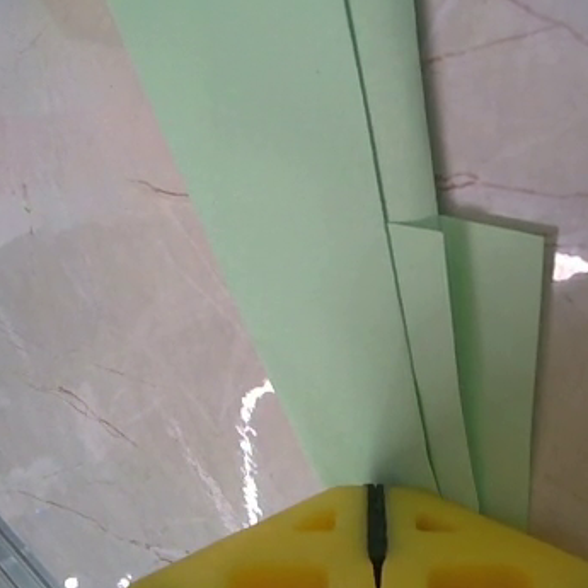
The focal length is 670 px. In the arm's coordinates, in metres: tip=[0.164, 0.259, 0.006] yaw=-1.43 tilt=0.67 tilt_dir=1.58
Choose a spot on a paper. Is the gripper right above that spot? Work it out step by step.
Paper: pixel (496, 265)
Going straight down, the gripper lands at: (389, 515)
Offset right in the picture ≈ 0.015 m
Offset up in the picture ≈ 0.042 m
Picture right, in the arm's axes = (cos(yaw), sin(yaw)) = (cos(-1.43), sin(-1.43)) = (0.140, -0.990)
Picture up, in the arm's axes = (-sin(yaw), cos(yaw)) = (0.990, 0.140)
Move = offset right × picture right + offset up × picture up = 0.015 × (0.140, -0.990) + 0.042 × (0.990, 0.140) = (0.044, -0.009) m
Target = tip + move = (0.164, 0.259) + (0.044, -0.009) = (0.208, 0.250) m
Distance to move = √(0.044² + (-0.009)²) = 0.045 m
Lined up (within 0.02 m)? 0.045 ≥ 0.02, so no
